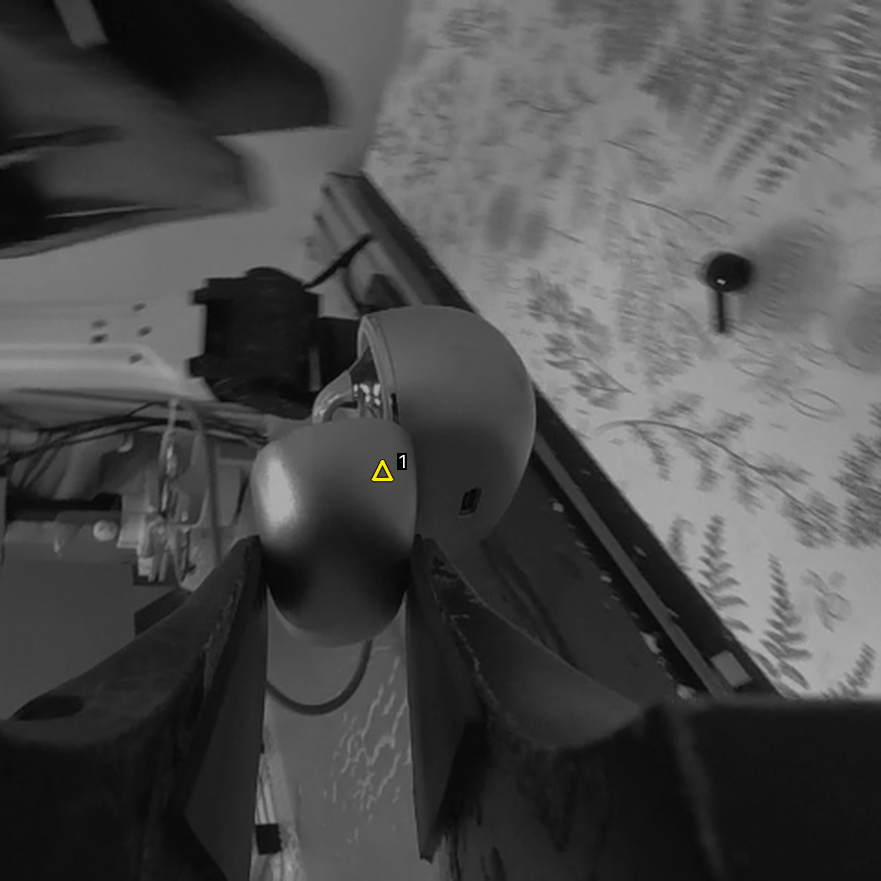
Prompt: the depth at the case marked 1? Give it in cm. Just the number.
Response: 11.9

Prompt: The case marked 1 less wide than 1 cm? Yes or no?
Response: No

